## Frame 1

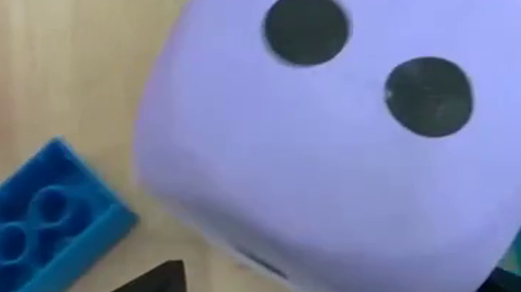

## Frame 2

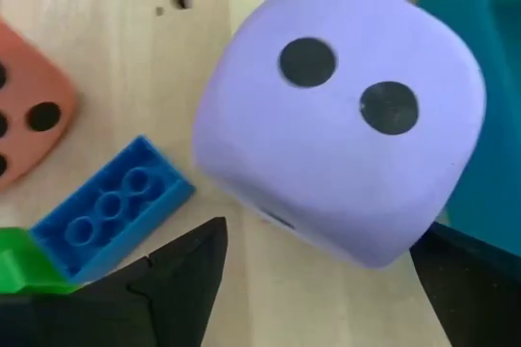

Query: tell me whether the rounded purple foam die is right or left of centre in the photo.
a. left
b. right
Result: b
